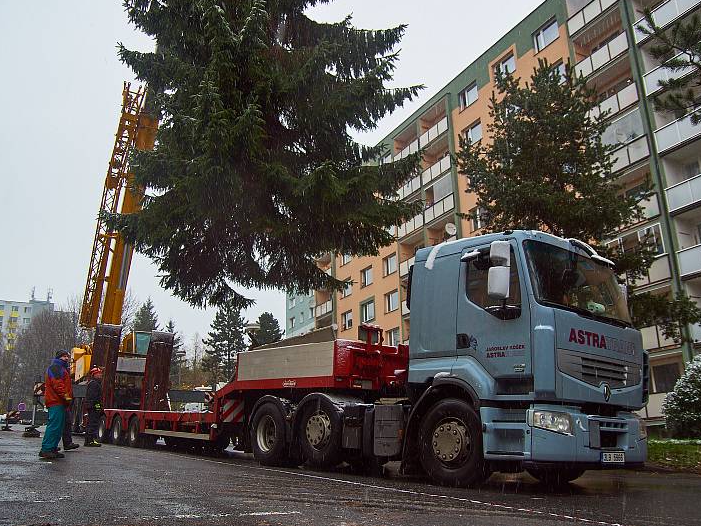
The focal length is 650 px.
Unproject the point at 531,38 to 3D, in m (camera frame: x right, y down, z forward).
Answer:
(8.68, -10.77, 31.43)

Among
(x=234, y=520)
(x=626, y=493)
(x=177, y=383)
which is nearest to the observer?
(x=234, y=520)

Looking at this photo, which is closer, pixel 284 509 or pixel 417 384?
pixel 284 509

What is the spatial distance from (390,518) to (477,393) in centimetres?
286

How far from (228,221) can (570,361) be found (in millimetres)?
8471

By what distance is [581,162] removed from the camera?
46.6 feet

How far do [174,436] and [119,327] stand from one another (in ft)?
16.5

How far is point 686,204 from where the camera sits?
2293 cm

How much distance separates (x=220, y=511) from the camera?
492 centimetres

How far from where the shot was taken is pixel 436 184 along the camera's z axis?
38039 millimetres

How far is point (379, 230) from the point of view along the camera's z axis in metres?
14.4

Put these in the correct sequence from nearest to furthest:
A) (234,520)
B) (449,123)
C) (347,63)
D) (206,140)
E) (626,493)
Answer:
(234,520) < (626,493) < (206,140) < (347,63) < (449,123)

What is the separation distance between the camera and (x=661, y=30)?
1151cm

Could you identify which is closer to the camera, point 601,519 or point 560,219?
point 601,519

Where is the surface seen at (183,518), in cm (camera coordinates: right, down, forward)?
(-117, 178, 455)

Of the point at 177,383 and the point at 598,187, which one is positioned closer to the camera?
the point at 598,187

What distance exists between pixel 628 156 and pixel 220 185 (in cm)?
1867

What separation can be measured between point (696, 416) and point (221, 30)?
39.7ft

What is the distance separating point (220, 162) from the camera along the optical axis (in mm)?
12180

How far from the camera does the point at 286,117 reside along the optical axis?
14352 millimetres

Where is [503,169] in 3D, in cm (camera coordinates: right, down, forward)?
(340, -208, 1454)

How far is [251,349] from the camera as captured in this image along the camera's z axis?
39.2ft

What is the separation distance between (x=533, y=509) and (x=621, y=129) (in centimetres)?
2296
